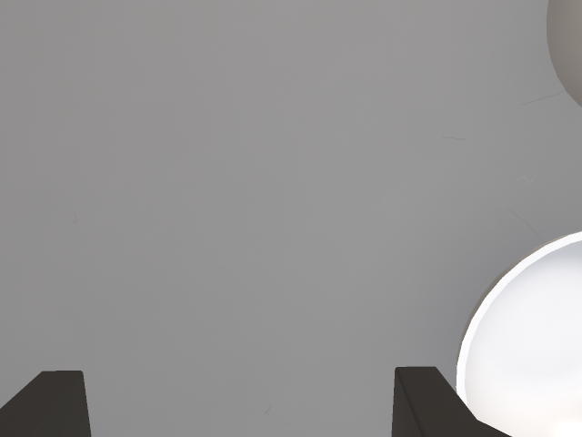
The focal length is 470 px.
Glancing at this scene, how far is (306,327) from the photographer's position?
176mm

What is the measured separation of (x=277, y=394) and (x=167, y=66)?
126 millimetres

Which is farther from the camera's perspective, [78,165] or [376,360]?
[376,360]

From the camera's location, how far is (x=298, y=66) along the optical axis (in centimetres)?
15.3

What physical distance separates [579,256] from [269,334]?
0.389 feet

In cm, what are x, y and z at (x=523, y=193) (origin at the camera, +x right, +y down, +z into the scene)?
(8.6, -0.9, 17.2)

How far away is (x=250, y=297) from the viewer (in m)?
0.171

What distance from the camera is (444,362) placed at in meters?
0.186

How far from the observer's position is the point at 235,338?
17.4 cm

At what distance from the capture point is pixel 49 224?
0.514ft

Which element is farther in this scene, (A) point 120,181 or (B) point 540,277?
(B) point 540,277

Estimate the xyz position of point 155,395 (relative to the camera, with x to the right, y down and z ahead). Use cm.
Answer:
(-5.1, 6.7, 17.6)

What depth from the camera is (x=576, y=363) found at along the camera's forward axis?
0.188 meters

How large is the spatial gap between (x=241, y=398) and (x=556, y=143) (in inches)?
5.94

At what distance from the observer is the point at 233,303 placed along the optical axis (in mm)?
171

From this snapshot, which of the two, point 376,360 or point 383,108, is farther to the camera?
point 376,360

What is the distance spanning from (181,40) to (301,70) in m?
0.039
